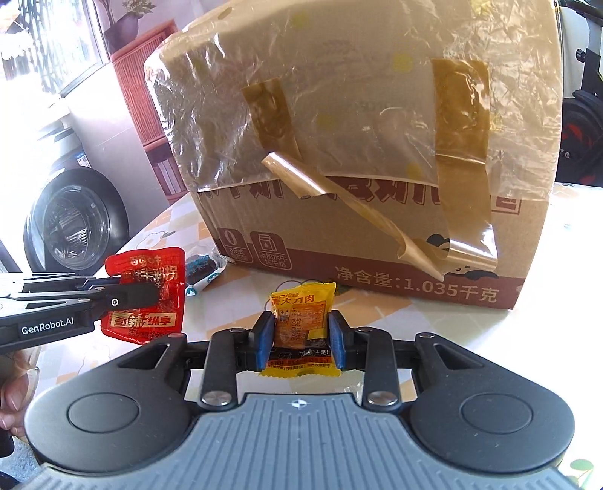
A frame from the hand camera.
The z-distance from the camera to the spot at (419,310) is 0.199m.
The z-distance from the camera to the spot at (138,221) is 1.159m.
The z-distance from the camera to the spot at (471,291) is 0.174m.
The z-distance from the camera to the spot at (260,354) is 0.095m.
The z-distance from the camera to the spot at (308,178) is 0.126m.
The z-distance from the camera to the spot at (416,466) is 0.035m.
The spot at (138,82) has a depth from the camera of 0.537m.
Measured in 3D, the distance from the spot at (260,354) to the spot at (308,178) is 0.078m.
